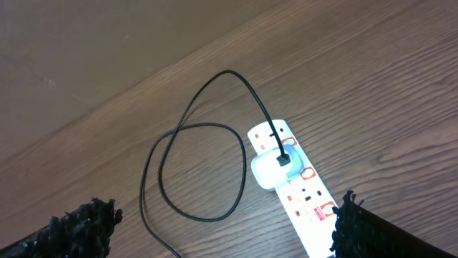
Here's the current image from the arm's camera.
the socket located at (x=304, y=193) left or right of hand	right
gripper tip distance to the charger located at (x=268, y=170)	23.9cm
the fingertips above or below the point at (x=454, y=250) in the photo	above
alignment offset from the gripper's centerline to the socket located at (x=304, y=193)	right 10.9cm, then down 15.0cm
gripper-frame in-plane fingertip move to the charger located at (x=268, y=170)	right 5.7cm, then down 11.9cm
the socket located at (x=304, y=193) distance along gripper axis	18.9cm
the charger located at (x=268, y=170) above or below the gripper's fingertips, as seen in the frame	above
